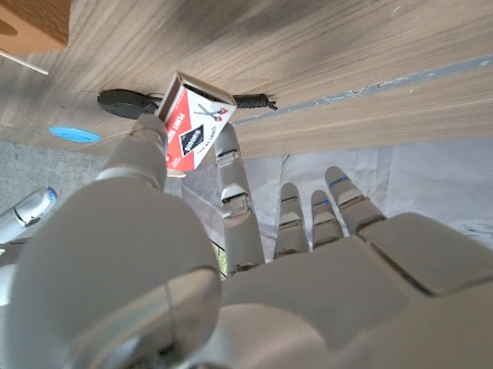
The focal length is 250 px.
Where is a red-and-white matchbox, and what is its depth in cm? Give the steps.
Pixel: (193, 126)
Edges: (156, 112), (214, 142)
Size in pixels = √((214 − 156)² + (142 − 112)²) = 65 px
Physical size ≈ 3.7 cm
Depth = focal length × physical size / size in pixels = 250 × 3.7 / 65 = 14.2 cm
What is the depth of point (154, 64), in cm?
24.2
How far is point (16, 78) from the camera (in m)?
0.293
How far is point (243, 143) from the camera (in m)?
0.544
